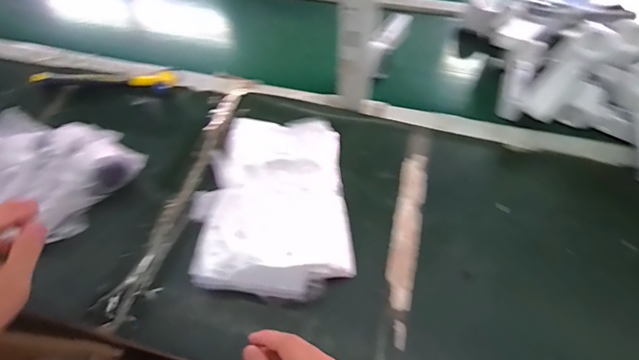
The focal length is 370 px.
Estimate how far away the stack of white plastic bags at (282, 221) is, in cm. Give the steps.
Edge pixels: (272, 122), (272, 297)
Physical size parallel to the image plane ≈ 22.8 cm
Apparent size = 297 - 122 = 175 px
Distance = focal length * physical size / apparent size = 370 * 22.8 / 175 = 48.2 cm
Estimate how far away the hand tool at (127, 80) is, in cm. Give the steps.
Edge pixels: (27, 78), (178, 78)
Physical size parallel to the image plane ≈ 26.7 cm
Apparent size = 178 - 27 = 151 px
Distance = focal length * physical size / apparent size = 370 * 26.7 / 151 = 65.4 cm
